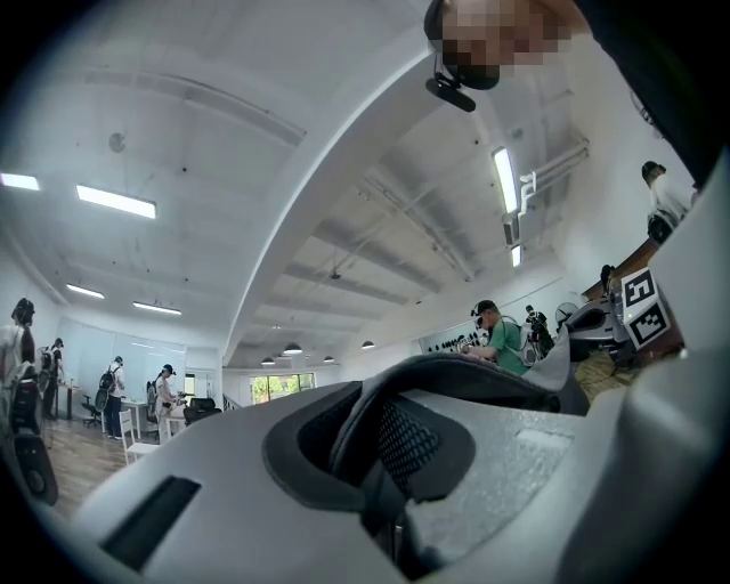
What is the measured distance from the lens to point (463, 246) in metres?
3.74

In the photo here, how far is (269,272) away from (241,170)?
158.9 centimetres

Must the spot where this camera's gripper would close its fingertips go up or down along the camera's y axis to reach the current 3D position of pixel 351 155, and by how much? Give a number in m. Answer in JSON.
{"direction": "up", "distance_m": 0.709}

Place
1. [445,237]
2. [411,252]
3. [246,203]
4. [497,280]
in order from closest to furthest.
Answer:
1. [246,203]
2. [445,237]
3. [411,252]
4. [497,280]

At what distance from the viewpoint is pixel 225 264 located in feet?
9.69

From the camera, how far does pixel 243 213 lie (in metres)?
2.18

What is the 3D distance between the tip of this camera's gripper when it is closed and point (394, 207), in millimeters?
2646

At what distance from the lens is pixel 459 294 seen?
5.41 m

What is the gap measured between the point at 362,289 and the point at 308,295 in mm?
1584

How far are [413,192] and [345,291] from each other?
3415mm

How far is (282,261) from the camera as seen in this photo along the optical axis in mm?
1259

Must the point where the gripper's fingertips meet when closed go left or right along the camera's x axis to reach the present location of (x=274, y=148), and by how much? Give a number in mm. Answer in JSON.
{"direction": "left", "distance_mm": 1040}

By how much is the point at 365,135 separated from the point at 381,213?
87.00 inches

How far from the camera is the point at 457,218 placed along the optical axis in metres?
2.87

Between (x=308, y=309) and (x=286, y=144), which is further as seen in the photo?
(x=308, y=309)

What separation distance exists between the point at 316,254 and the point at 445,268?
376.0cm

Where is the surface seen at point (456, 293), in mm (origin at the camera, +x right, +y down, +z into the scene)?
(3189, 7, 5470)

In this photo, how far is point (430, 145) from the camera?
1645 mm

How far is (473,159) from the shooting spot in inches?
70.25

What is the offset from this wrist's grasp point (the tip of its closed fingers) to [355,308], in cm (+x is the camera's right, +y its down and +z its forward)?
(-31.5, 50.1, 616.2)

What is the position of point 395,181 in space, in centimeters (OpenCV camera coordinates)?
(42.5, -150.6, 206.0)

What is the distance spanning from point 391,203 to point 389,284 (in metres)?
3.27

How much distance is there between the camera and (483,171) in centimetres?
196.0

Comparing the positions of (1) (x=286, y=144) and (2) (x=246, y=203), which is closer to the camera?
(1) (x=286, y=144)

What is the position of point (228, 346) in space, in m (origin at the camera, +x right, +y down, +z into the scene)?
(-2.937, 1.150, 3.099)

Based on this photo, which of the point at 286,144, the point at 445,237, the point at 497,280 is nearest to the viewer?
the point at 286,144

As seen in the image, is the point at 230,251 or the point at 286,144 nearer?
the point at 286,144
